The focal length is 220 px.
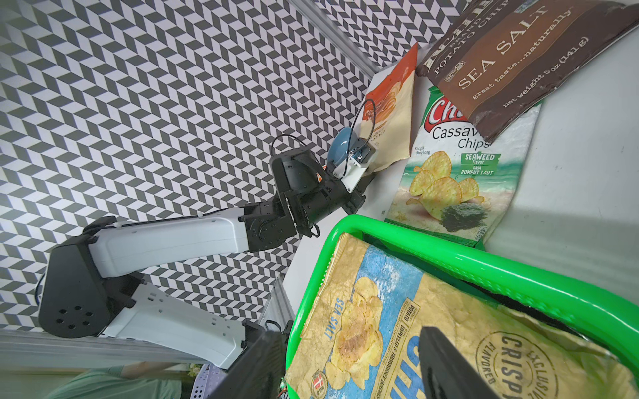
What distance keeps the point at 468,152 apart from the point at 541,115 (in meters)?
0.082

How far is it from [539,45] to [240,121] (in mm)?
614

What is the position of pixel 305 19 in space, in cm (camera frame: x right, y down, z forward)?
(-8.6, -49.3, 62.4)

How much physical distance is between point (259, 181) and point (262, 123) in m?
0.155

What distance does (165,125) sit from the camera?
21.52 inches

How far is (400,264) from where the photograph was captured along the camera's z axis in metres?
0.250

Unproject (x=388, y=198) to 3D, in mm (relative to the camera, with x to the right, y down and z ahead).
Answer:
(101, -18, 424)

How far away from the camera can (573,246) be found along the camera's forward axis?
0.204m

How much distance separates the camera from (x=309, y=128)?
0.698 meters

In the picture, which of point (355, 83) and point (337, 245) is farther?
point (355, 83)

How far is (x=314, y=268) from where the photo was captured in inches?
15.25

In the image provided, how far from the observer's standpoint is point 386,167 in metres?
0.456

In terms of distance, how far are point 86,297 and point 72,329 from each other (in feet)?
0.155

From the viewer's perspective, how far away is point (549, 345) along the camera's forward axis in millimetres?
143

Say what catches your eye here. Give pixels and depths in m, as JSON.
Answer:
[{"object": "green-white cassava bag", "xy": [459, 165], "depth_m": 0.323}]

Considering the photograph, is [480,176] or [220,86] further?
[220,86]

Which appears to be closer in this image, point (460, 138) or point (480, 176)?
point (480, 176)

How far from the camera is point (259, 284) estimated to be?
73.8 centimetres
